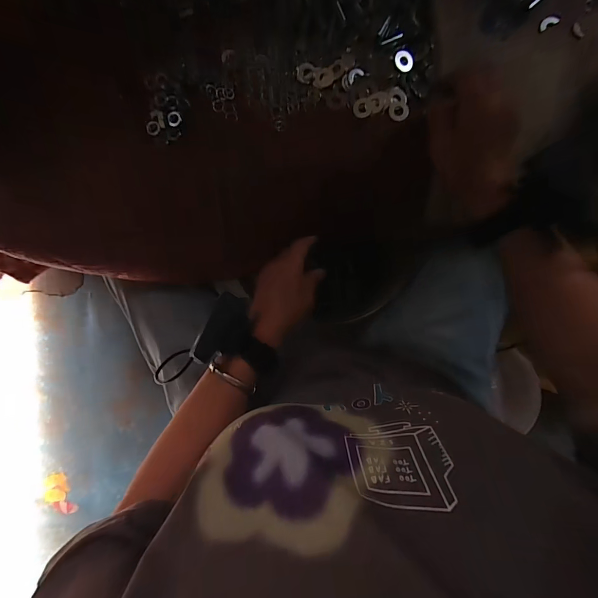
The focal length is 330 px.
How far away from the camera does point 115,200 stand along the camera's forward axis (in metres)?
0.373

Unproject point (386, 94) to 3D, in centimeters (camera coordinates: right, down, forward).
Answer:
(9.6, -22.4, 35.7)

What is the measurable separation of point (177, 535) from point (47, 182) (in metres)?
0.364

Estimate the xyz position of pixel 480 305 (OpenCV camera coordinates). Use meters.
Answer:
(0.227, 0.008, 0.406)

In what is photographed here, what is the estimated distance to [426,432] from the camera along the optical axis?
230 mm

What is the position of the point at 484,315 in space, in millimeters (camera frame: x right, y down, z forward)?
(231, 20, 407)

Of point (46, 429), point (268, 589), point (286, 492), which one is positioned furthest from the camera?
point (46, 429)

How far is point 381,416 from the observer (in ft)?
0.824

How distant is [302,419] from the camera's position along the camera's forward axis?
0.822 ft

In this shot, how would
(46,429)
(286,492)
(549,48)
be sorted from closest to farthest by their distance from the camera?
1. (286,492)
2. (549,48)
3. (46,429)

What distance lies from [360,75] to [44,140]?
348 mm

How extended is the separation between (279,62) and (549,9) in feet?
0.966

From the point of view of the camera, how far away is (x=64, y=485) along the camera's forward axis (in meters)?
0.838

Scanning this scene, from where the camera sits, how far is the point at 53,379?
2.794ft

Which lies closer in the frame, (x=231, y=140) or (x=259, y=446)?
(x=259, y=446)

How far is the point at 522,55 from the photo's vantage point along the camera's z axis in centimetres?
33.8

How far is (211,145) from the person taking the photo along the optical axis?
36.8 cm

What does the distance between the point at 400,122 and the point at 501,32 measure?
136 mm

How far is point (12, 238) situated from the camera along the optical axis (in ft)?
1.149

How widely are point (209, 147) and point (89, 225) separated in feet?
0.535

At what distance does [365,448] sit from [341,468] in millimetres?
25

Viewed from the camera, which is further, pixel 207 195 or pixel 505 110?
pixel 207 195

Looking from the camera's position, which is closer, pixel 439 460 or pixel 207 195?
pixel 439 460
